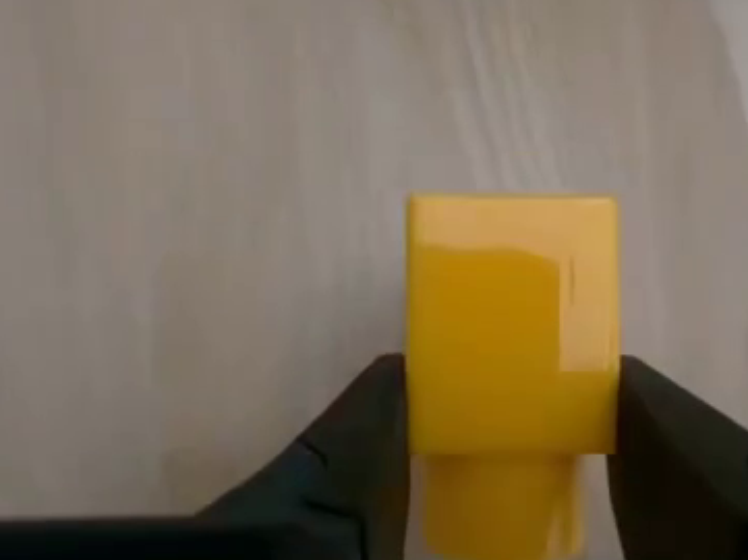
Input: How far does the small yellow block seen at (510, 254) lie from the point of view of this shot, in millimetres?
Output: 97 millimetres
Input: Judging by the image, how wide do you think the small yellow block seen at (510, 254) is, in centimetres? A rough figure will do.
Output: 3 centimetres
